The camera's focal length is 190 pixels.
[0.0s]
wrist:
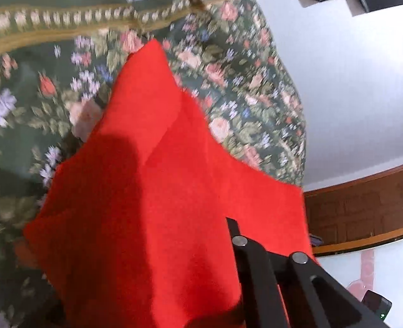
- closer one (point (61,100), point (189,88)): point (61,100)
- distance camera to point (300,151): 54.9cm
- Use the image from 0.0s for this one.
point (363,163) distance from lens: 162.9cm
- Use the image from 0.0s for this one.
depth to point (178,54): 32.4cm
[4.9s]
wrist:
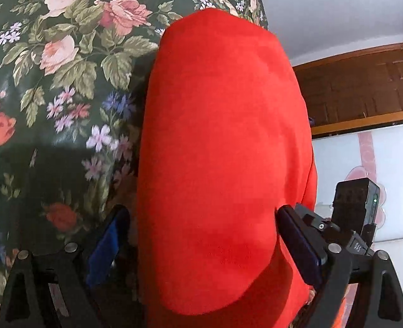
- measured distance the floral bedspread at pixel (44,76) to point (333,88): 208.8cm
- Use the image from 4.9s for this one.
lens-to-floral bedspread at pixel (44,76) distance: 8.0cm
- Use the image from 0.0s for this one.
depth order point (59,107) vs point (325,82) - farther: point (325,82)
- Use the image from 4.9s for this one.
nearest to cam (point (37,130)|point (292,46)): point (37,130)
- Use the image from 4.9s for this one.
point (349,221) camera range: 19.9cm
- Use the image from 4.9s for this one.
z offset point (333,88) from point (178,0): 134.2cm
